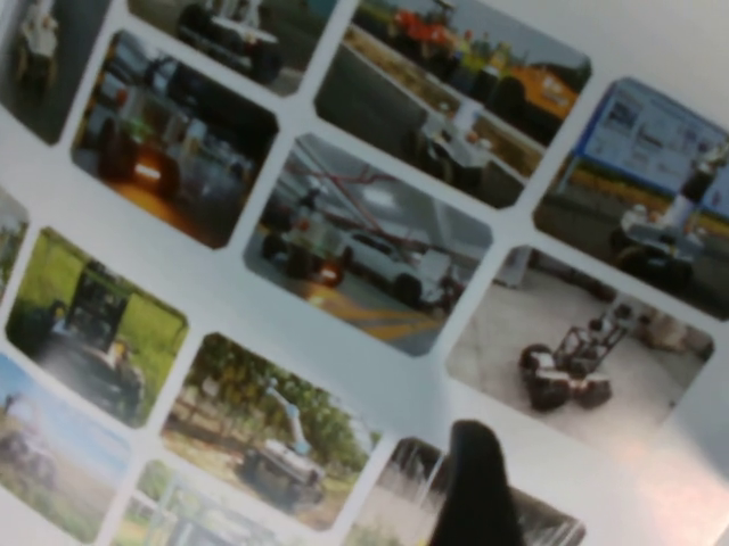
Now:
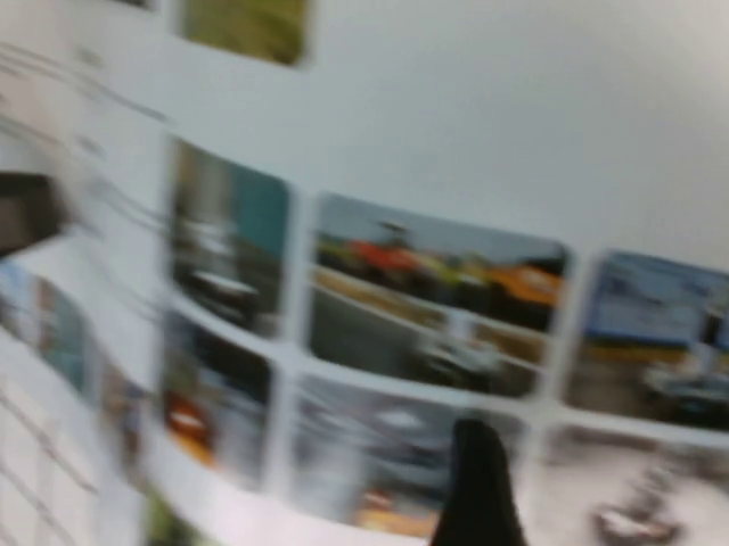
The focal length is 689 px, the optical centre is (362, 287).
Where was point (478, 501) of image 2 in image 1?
on the gripper
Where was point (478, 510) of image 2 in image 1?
on the gripper
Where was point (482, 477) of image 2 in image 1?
on the gripper
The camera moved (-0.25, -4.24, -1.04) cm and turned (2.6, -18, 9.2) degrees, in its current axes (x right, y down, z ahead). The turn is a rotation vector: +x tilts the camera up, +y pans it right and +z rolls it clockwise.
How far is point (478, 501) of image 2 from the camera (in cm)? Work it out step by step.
Match in image 1: it moves with the camera, so can't triangulate
Estimated depth ≈ 8.9 cm
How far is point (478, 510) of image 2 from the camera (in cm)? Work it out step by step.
Match in image 1: it moves with the camera, so can't triangulate
Estimated depth ≈ 8.7 cm
